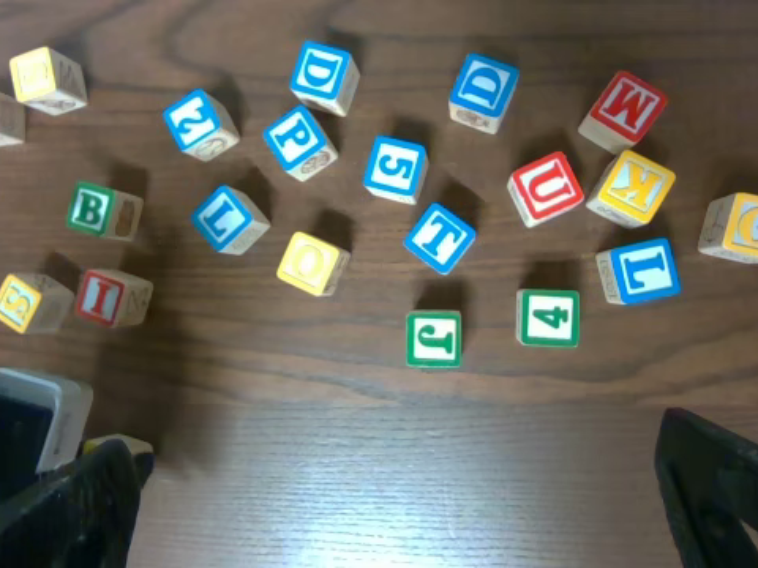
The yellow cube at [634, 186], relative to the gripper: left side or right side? right
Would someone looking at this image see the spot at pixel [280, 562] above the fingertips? no
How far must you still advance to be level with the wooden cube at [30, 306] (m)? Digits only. 0.219
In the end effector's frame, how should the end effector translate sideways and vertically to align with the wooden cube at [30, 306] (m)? left: 0.226 / down: 0.080
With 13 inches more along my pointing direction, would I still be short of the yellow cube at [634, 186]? no
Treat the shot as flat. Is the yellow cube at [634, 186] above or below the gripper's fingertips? above
